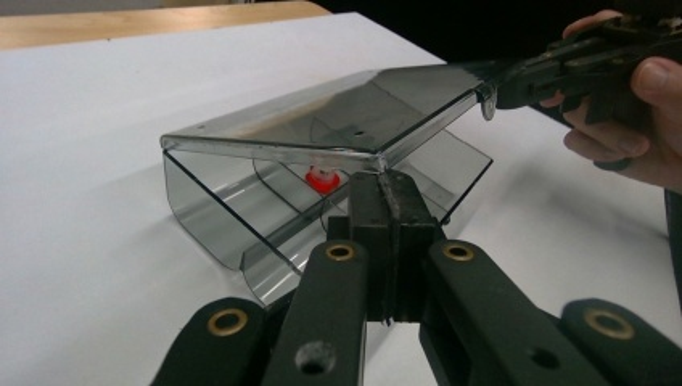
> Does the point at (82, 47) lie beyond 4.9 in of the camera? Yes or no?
Yes
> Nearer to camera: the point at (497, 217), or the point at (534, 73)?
The point at (534, 73) sits closer.
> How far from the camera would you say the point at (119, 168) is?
I'd say 8.2 in.
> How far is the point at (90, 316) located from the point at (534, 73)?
I get 10.7 in.
